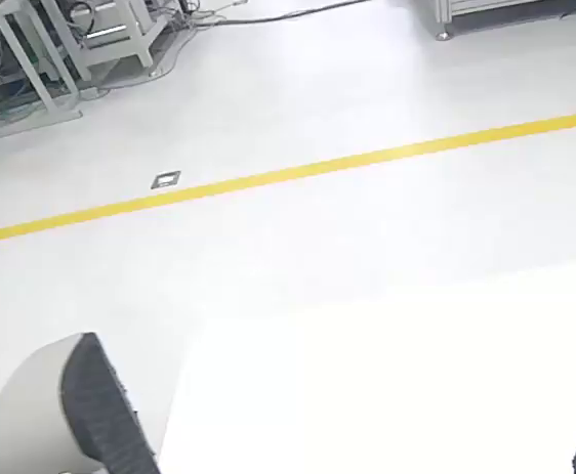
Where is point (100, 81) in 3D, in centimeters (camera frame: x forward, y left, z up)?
(363.3, 120.4, 98.5)

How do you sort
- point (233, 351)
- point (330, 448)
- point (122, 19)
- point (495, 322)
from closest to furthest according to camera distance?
point (330, 448) < point (495, 322) < point (233, 351) < point (122, 19)

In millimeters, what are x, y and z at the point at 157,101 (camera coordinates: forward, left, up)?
(3135, 733, 748)

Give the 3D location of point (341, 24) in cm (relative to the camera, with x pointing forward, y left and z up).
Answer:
(342.3, -35.0, 132.1)

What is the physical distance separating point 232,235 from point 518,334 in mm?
1523

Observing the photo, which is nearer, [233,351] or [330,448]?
[330,448]

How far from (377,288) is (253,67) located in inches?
83.05

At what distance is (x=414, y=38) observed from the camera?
296.0cm

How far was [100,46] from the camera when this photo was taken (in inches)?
141.09

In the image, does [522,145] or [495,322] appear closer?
[495,322]

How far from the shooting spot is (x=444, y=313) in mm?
424

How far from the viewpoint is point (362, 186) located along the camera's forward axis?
6.192 feet

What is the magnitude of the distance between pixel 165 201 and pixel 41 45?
2011 mm

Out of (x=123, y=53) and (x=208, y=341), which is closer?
(x=208, y=341)

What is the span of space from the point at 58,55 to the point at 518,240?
3141 millimetres

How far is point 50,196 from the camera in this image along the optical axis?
8.326ft

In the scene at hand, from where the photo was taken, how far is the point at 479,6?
2.682 metres

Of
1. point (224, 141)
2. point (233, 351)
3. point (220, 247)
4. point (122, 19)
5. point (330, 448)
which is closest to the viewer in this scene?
point (330, 448)

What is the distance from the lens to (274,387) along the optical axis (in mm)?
405

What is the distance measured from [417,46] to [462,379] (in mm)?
2772

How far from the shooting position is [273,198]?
1.982 m

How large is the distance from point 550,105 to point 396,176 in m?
0.740

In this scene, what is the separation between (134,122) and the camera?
2981 millimetres
